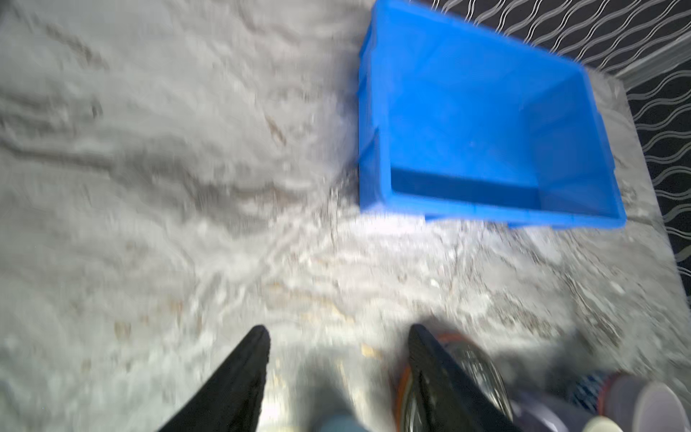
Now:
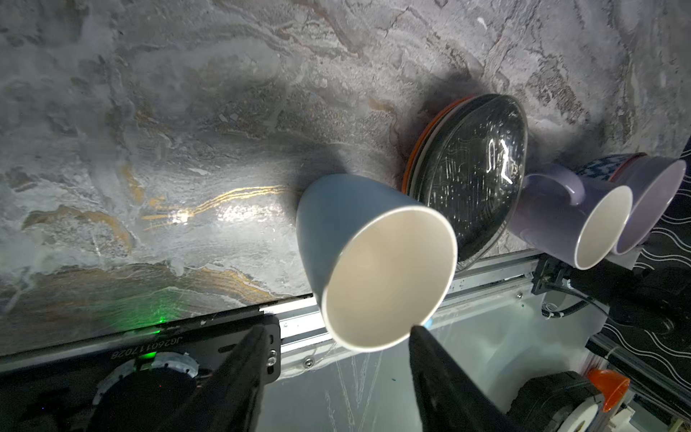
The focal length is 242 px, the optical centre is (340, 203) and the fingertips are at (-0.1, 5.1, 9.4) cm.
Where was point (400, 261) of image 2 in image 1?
out of view
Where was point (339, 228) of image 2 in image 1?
out of view
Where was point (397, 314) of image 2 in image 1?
out of view
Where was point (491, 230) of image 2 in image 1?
out of view
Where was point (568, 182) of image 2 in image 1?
[546, 415]
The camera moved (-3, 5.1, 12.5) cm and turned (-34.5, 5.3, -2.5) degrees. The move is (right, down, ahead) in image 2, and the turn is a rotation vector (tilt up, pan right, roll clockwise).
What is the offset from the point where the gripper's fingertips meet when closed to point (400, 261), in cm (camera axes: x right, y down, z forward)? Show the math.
Match in image 1: out of view, so can't triangulate
Depth by eye ~ 16.9 cm
Right of the camera ~ 4.2 cm
Down from the camera ~ 3.8 cm
Offset = (right, down, depth) - fingertips = (4.2, 3.8, 16.9) - (-0.1, 5.1, 9.4) = (4.3, -1.3, 7.5) cm
Between the fingers? no
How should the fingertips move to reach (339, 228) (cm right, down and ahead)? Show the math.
Match in image 1: out of view, so can't triangulate
Depth by eye ~ 11.8 cm
Right of the camera = (x - centre x) * depth / focal length = (339 - 340) * 11.8 / 242 = 0.0 cm
Down from the camera = (y - centre y) * depth / focal length = (228 - 203) * 11.8 / 242 = 1.2 cm
Offset = (right, down, depth) - fingertips = (0.0, 1.2, 11.8) - (-0.1, 5.1, 9.4) = (0.1, -3.9, 2.4) cm
Between the fingers? no
